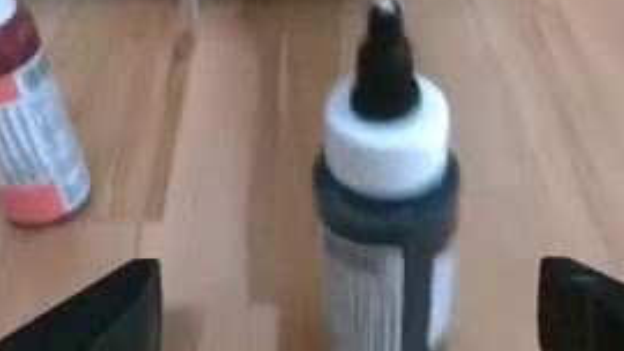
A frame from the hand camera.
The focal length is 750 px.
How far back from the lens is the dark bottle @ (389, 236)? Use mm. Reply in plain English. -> The dark bottle @ (389, 236) sits 167 mm from the camera.
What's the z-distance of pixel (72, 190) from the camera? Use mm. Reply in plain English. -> The estimated depth of pixel (72, 190) from the camera is 272 mm.
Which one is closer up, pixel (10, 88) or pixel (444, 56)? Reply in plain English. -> Between pixel (10, 88) and pixel (444, 56), the one closer to the camera is pixel (10, 88).
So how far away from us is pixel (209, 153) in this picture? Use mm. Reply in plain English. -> The estimated depth of pixel (209, 153) from the camera is 300 mm.
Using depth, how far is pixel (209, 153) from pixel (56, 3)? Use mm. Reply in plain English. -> Taking depth into account, pixel (209, 153) and pixel (56, 3) are 162 mm apart.
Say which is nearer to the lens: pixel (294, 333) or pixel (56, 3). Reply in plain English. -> Depth-wise, of pixel (294, 333) and pixel (56, 3), the nearer is pixel (294, 333).
